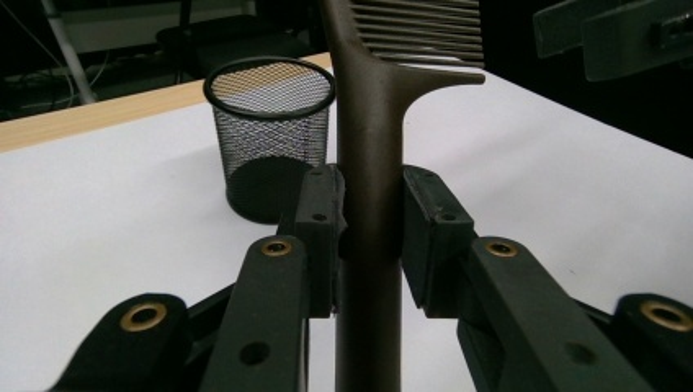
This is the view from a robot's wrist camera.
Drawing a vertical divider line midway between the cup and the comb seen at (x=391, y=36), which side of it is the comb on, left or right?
right
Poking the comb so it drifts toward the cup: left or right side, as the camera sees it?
right
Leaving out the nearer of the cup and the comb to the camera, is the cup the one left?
yes
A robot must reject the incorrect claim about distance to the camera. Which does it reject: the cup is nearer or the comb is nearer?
the cup is nearer
